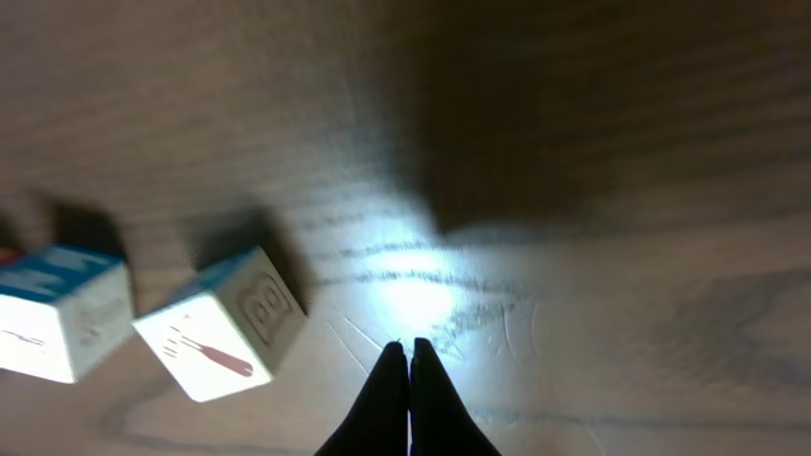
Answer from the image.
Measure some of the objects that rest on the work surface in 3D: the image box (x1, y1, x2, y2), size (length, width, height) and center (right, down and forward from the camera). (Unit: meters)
1. white toy block: [134, 247, 305, 402], [0.032, 0.029, 0.030], [-0.053, 0.027, 0.124] m

